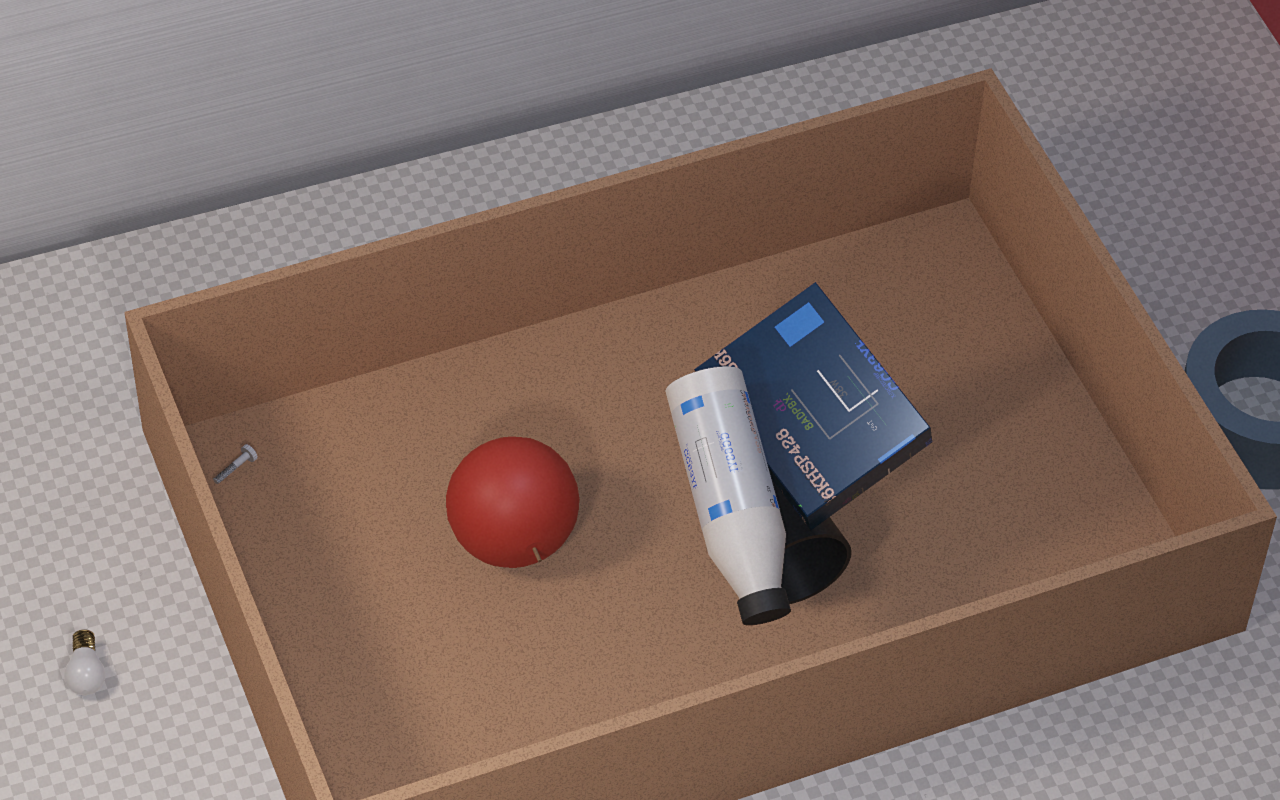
Compute the depth of the spot at pixel (x=739, y=653) in camera coordinates. No need to be exact.
Answer:
7 ft
Can you tell how far the bottle at (x=732, y=488) is from the camera? No need to be exact.
Answer:
7 ft
Depth to the box at (x=822, y=405), please. No need to be exact.
Answer:
7 ft
Please report the distance between the lens and the spot at pixel (x=1078, y=562). No need to be exact.
Answer:
7 ft
Work out how far the bolt at (x=235, y=464) is from the camera's viewpoint. No need to be exact.
Answer:
7 ft
Under 13 ft from the camera, the spot at pixel (x=793, y=478)? Return a boolean.
Answer:
True
Give the depth of the bulb at (x=84, y=665) relative to the camera. No need to be exact.
Answer:
7 ft
What distance separates the spot at pixel (x=535, y=536) from the camera? No need to be exact.
Answer:
7 ft
